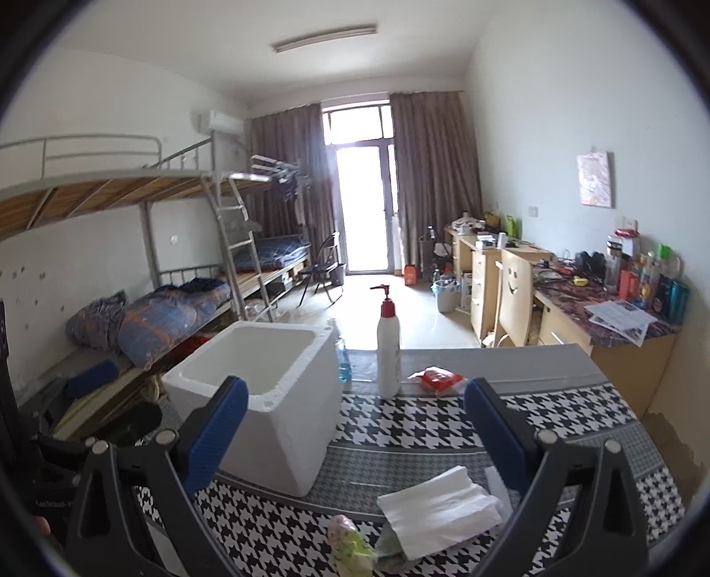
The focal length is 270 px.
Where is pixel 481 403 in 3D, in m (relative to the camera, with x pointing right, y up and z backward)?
(0.048, -0.038, -0.091)

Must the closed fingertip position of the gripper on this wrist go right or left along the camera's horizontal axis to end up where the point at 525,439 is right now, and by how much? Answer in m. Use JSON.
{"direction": "right", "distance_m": 0.051}

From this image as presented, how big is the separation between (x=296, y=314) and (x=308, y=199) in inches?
68.57

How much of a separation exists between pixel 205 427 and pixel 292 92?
455.6 cm

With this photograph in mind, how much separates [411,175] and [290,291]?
2.262 m

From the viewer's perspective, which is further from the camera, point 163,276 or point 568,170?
point 163,276

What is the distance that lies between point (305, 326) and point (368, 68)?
3.926 meters

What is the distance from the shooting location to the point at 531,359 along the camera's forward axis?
486 mm

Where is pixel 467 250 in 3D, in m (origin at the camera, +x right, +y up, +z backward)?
(1.075, 0.503, -2.438)

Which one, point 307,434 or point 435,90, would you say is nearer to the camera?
point 307,434

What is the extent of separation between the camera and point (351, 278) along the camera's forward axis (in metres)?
3.940

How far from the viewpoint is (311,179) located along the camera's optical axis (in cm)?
355.7

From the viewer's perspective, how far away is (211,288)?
5.971ft

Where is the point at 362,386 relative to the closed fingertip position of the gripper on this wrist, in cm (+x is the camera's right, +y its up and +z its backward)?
(1.3, -11.8, -35.7)

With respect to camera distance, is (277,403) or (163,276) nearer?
(277,403)

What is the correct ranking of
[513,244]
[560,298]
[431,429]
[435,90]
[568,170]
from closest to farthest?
[431,429]
[560,298]
[568,170]
[513,244]
[435,90]

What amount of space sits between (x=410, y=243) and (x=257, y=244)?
7.099 ft

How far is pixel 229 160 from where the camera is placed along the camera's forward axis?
3.217 m

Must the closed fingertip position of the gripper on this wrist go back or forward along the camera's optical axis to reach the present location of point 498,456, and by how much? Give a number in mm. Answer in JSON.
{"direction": "back", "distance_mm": 57}

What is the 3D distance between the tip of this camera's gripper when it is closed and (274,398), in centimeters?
13.3

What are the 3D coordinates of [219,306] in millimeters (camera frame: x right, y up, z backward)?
(-1017, -31, -1868)

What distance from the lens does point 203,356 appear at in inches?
12.49

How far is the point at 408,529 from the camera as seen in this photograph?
19.6 cm

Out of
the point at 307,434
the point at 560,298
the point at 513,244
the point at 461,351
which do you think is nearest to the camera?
the point at 307,434

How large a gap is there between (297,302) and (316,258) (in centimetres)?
95.8

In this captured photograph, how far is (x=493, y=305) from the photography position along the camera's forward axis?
5.691 ft

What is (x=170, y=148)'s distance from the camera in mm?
2114
